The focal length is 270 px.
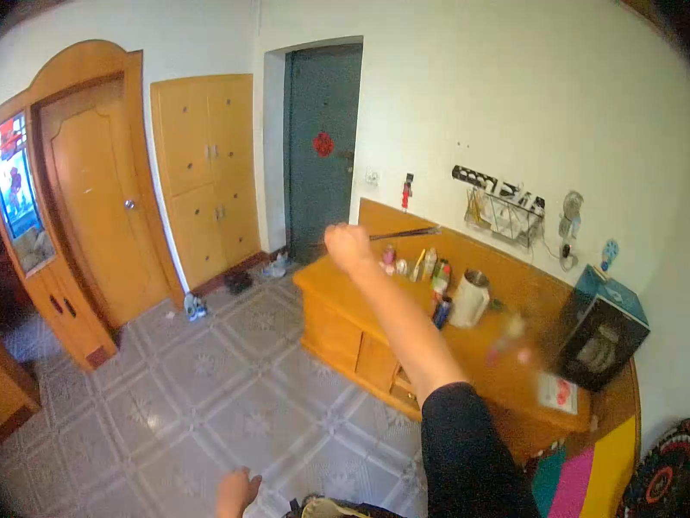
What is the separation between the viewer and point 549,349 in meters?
0.941

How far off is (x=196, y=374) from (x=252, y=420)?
0.526 meters

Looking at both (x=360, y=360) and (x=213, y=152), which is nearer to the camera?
(x=360, y=360)

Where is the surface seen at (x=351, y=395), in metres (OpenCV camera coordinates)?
(0.046, 0.843, 1.493)

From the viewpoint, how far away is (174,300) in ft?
6.057

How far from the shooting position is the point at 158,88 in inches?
43.03

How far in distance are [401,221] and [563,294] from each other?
948 millimetres

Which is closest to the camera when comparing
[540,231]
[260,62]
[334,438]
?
[540,231]

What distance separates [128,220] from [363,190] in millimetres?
1791

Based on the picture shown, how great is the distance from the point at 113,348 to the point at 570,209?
304.7 cm

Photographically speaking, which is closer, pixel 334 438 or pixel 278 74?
pixel 334 438

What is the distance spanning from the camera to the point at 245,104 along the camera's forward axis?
168.1cm

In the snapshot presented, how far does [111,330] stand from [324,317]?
70.39 inches

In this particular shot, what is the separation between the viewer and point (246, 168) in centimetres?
197.9

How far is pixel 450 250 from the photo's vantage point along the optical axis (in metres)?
1.299

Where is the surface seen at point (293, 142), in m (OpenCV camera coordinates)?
(-0.420, -0.956, 2.013)

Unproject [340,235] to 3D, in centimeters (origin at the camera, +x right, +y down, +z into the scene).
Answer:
(-0.7, -4.2, 47.3)

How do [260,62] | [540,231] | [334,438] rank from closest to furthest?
[540,231]
[334,438]
[260,62]

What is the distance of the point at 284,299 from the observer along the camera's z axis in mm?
2151

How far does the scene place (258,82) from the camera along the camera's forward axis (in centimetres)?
164.5

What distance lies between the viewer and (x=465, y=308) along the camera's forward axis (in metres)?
1.103

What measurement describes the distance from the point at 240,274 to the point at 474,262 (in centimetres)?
188.3
